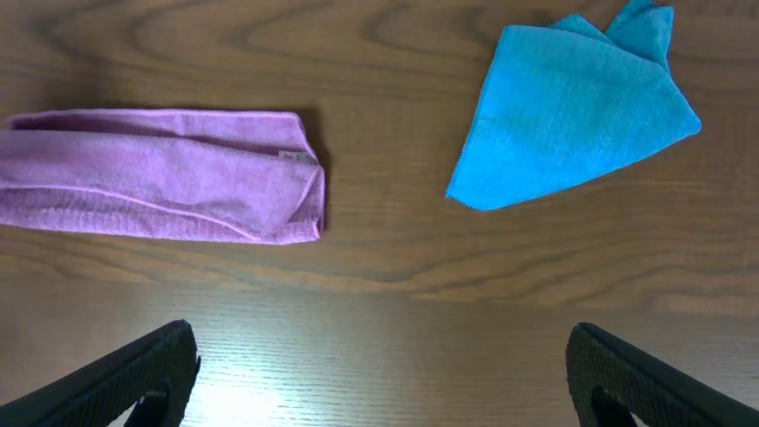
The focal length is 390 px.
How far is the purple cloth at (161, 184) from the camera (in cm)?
37.8
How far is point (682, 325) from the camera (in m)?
0.357
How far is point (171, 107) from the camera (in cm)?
37.8
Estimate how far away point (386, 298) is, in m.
0.364
